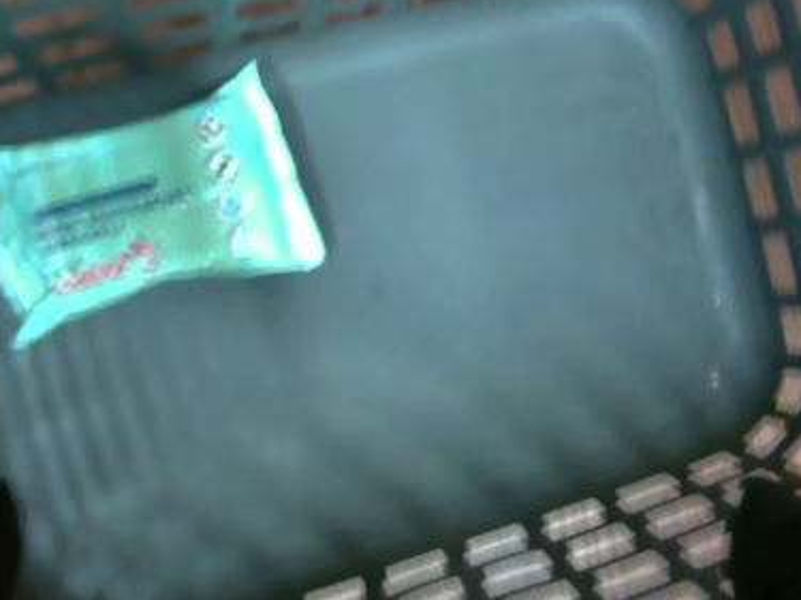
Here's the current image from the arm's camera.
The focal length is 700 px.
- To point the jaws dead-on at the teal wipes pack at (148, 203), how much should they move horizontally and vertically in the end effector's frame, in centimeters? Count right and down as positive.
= (-8.4, +2.4)
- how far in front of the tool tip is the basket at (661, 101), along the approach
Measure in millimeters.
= 269
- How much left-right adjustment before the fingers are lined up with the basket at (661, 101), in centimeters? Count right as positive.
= +14.6
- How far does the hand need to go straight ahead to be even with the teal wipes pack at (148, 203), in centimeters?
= 18.6
